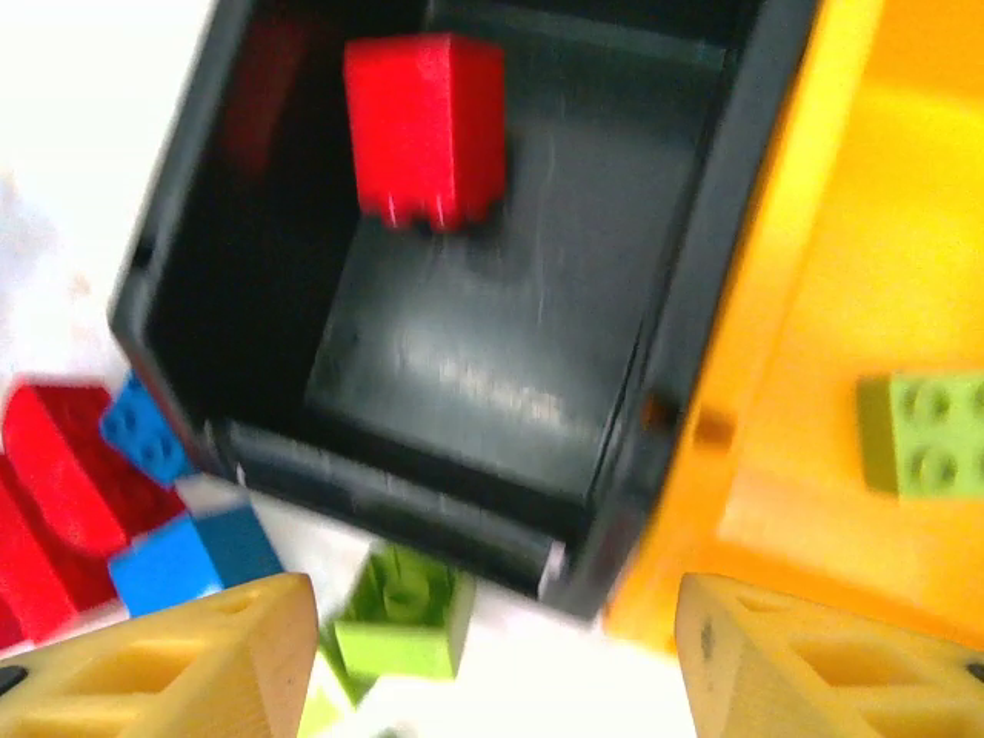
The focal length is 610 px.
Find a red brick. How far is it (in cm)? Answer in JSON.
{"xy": [423, 125], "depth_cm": 15.1}
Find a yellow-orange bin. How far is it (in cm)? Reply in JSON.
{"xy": [861, 232], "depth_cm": 17.5}
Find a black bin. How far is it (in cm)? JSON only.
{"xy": [462, 386], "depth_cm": 19.3}
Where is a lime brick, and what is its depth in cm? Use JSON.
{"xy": [923, 435], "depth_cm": 14.9}
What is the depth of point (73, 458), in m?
0.18
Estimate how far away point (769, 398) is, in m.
0.18
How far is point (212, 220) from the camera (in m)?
0.14
